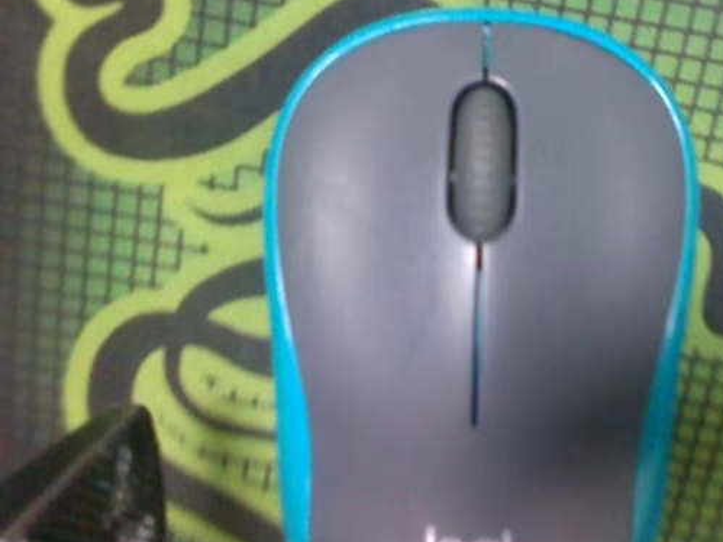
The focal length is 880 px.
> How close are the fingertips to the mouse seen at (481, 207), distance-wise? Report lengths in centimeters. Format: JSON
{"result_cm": 3.4}
